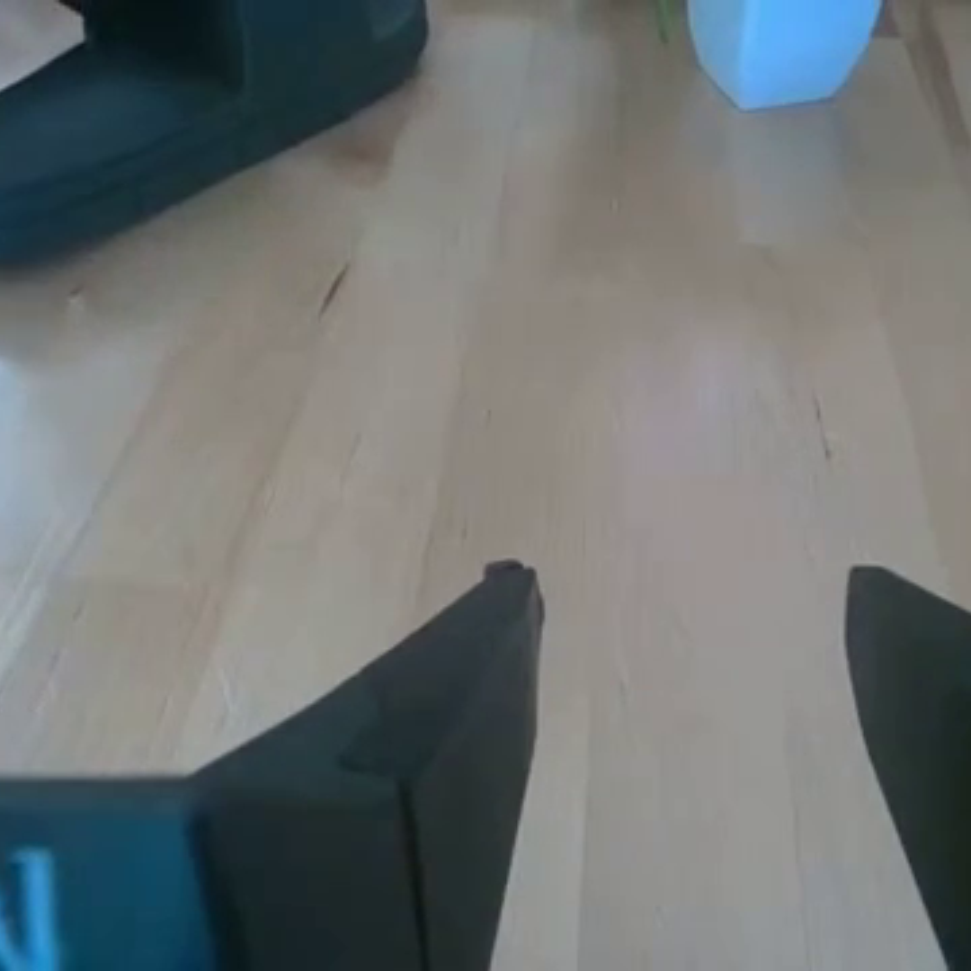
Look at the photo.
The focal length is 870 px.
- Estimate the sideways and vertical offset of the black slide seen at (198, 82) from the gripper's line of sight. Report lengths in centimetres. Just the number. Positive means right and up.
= (-16.5, +8.2)
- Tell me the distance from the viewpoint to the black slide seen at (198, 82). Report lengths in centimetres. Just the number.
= 32.5
